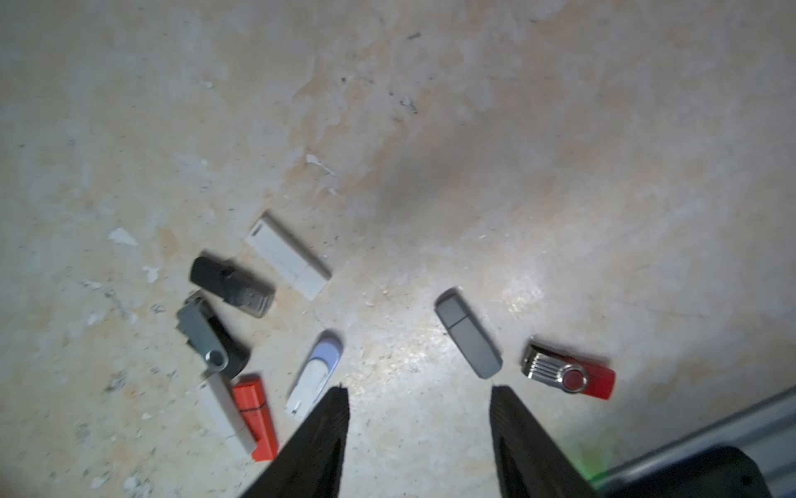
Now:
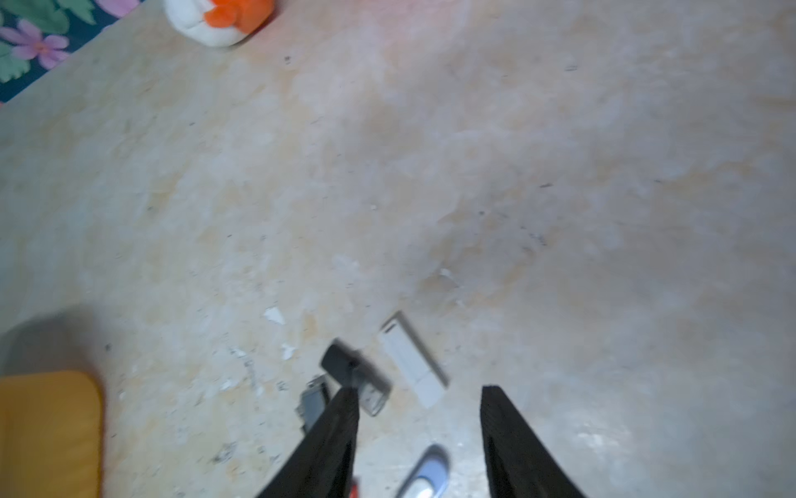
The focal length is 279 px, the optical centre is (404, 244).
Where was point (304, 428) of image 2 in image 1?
[189, 344]
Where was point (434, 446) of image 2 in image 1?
[326, 331]
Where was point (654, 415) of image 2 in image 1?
[511, 268]
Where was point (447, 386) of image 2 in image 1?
[329, 277]
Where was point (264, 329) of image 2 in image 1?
[116, 255]
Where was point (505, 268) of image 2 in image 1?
[375, 145]
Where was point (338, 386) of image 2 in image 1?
[219, 298]
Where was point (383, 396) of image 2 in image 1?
[267, 298]
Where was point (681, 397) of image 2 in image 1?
[535, 249]
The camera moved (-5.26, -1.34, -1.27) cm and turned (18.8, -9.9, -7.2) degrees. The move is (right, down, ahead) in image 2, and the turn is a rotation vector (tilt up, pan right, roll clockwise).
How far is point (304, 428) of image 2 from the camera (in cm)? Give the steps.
Same point in image 1: (189, 344)
Lens distortion: small, but non-square pixels can throw off triangulation
Estimated depth ≈ 20.3 cm
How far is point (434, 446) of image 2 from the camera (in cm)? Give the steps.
Same point in image 1: (326, 331)
Lens distortion: small, but non-square pixels can throw off triangulation
Estimated depth ≈ 18.3 cm
